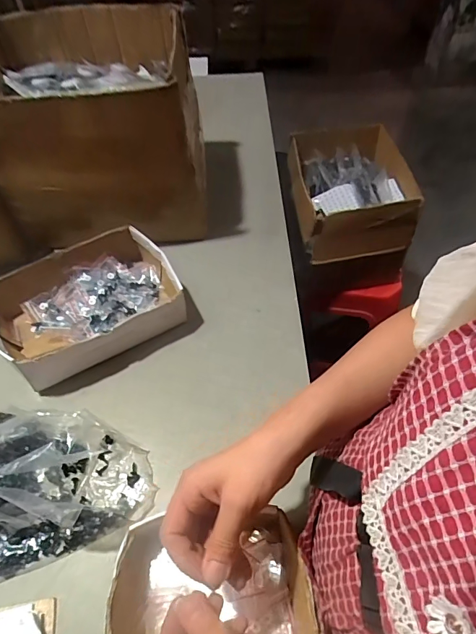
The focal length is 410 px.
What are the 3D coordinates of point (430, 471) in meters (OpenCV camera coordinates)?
(0.102, 0.082, 0.207)

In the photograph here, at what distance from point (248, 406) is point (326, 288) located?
1.957 feet

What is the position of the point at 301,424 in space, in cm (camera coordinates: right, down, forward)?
(5.3, 9.0, 33.2)

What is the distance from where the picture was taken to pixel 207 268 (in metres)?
0.68

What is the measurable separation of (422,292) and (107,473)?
400mm

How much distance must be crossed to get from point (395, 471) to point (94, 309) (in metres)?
0.50

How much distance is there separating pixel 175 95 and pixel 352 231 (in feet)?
1.59

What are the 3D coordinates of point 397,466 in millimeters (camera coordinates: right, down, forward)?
(93, 88, 228)

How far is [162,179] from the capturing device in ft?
2.18

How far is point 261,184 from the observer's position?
92.0 centimetres

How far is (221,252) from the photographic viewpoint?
0.71 meters

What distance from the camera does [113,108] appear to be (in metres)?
0.57

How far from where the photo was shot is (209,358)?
579 millimetres

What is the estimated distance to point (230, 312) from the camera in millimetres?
638

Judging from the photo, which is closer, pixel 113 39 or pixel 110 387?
pixel 110 387

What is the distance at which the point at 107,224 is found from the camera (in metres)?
0.76

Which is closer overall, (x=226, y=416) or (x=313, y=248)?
(x=226, y=416)

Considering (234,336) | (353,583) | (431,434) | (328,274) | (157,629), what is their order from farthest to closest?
(328,274)
(234,336)
(157,629)
(353,583)
(431,434)

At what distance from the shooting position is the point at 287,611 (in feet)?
1.22

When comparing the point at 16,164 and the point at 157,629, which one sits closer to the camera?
the point at 157,629

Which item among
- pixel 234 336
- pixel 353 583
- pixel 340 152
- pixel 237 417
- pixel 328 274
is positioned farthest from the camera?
pixel 340 152

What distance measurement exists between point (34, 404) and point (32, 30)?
63.9 centimetres

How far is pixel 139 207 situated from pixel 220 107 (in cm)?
50.4
